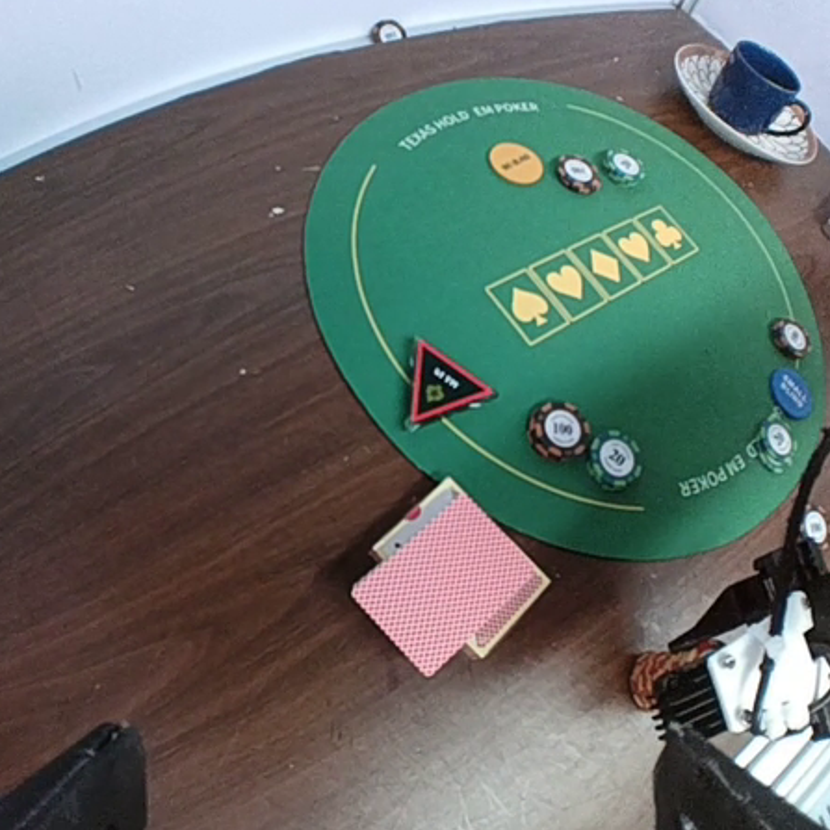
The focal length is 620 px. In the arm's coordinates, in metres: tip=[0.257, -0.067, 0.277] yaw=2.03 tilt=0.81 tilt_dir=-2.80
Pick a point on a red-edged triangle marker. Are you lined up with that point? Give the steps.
Red-edged triangle marker: at (444, 387)
Where the gripper would land, going straight down: (336, 708)
Error right in the image ≈ 0.063 m
Error up in the image ≈ 0.203 m
Image right, in the arm's axes = (cos(yaw), sin(yaw)) = (cos(2.03), sin(2.03)) = (-0.443, 0.896)
Image up, in the arm's axes = (-sin(yaw), cos(yaw)) = (-0.896, -0.443)
Move = error right × image right + error up × image up = 0.063 × (-0.443, 0.896) + 0.203 × (-0.896, -0.443) = (-0.210, -0.033) m
New position = tip + move = (0.257, -0.067) + (-0.210, -0.033) = (0.047, -0.100) m
Length of the move = √((-0.210)² + (-0.033)²) = 0.213 m
Lined up (within 0.02 m)? 0.213 ≥ 0.02, so no
